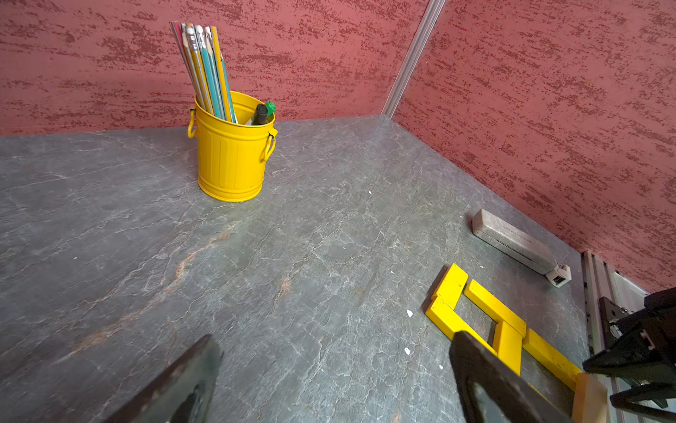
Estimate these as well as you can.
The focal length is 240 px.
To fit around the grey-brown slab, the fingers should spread 2.5 inches.
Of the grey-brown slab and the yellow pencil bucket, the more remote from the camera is the grey-brown slab.
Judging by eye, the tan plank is 11.8 inches from the camera.
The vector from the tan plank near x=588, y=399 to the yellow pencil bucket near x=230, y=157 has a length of 21.2 inches.
